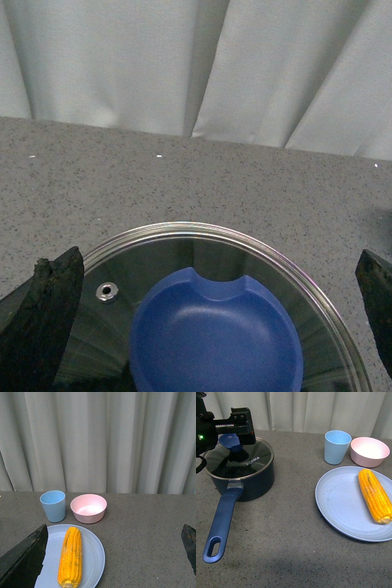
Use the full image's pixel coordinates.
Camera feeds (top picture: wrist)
Kindly provide the distance between point [260, 269] and the blue knob near [215, 342]. ~82 mm
Find which of point [104, 79] and the blue knob near [215, 342] lies farther from the camera. Point [104, 79]
Which one is more in the foreground, point [337, 334] or point [300, 55]? Point [337, 334]
Where along the depth axis is point [117, 65], counting from the camera? ~339 mm
